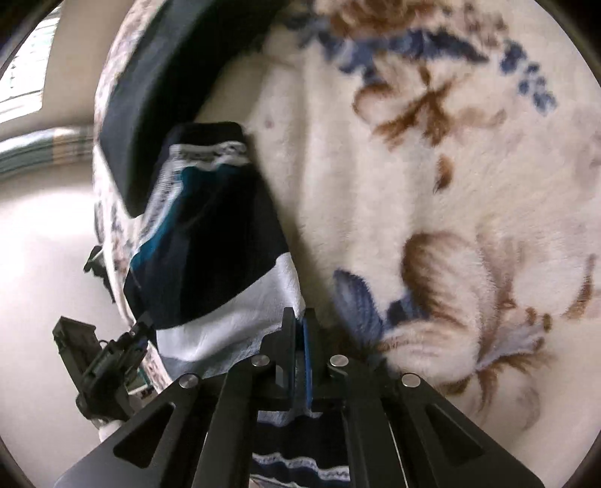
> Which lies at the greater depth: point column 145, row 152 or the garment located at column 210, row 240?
Point column 145, row 152
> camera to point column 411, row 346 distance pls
8.7 cm
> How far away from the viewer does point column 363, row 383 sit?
6.4 cm
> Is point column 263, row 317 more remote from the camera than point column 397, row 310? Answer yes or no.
Yes
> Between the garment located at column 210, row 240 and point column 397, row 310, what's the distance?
10.4 cm
